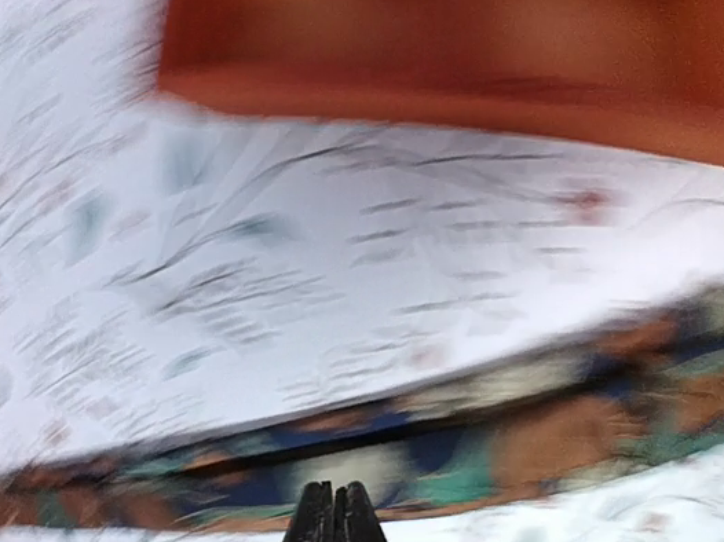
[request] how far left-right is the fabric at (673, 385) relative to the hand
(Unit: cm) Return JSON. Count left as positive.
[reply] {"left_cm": -12.3}
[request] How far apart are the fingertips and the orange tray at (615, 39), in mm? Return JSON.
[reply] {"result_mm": 172}
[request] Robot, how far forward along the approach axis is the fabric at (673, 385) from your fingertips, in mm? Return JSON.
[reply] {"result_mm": 39}
